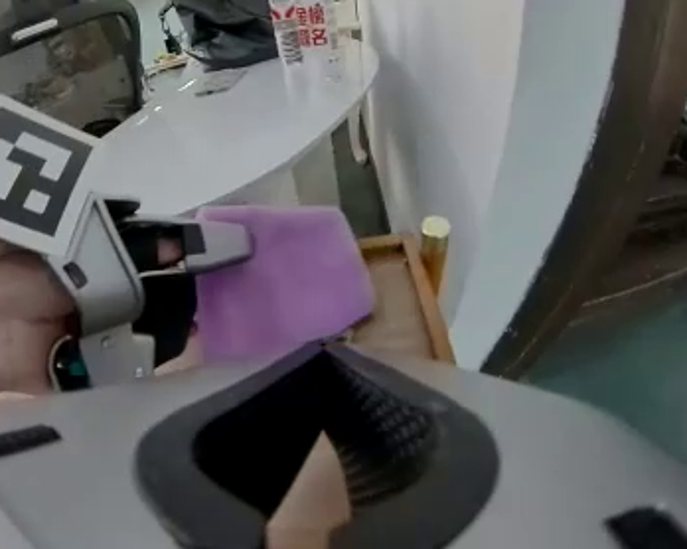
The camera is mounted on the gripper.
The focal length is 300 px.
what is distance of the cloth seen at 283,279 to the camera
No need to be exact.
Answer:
Roughly 221 millimeters
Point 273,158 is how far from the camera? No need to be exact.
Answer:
Roughly 259 millimeters
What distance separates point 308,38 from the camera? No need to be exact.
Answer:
Roughly 335 millimeters
